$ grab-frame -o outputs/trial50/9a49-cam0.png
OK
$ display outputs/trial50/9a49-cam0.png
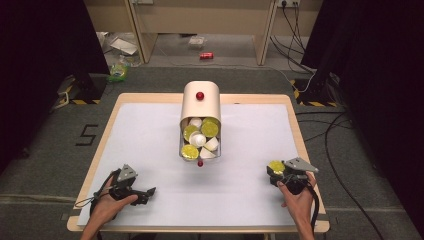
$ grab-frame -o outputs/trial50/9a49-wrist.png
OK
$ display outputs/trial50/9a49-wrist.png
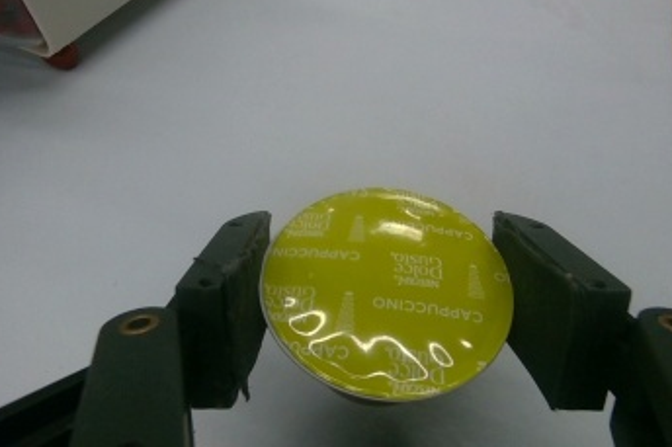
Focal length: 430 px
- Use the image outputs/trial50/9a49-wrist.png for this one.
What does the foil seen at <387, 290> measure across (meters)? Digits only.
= 0.051
